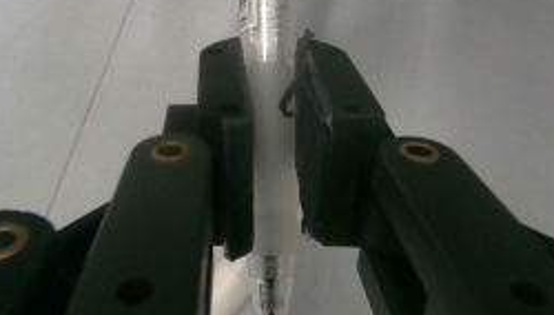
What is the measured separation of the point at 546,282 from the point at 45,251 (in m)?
0.062

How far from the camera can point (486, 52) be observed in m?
0.172

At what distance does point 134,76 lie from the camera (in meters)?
0.162

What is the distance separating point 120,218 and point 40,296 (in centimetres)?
1.4

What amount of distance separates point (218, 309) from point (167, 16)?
0.101m

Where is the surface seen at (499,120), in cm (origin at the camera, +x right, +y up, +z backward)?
(7.4, 1.2, -16.6)

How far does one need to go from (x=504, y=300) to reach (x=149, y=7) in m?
0.150

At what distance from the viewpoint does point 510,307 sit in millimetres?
56

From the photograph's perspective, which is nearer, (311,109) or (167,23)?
(311,109)

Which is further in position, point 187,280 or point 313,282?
point 313,282

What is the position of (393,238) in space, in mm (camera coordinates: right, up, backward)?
(18, -13, -80)

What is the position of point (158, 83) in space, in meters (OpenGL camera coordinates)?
(-0.041, 0.026, -0.162)

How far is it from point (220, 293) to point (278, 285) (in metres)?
0.042

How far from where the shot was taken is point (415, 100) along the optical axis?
16.6 cm

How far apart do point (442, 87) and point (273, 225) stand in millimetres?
96

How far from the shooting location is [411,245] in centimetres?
7.1

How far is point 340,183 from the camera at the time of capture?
0.086 metres

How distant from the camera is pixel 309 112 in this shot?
0.090 meters

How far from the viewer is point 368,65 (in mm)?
168

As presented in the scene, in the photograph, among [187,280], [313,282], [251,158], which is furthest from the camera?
[313,282]

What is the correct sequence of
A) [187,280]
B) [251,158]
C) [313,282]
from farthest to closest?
[313,282] > [251,158] > [187,280]

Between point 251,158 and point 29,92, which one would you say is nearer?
point 251,158

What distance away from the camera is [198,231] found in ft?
0.209
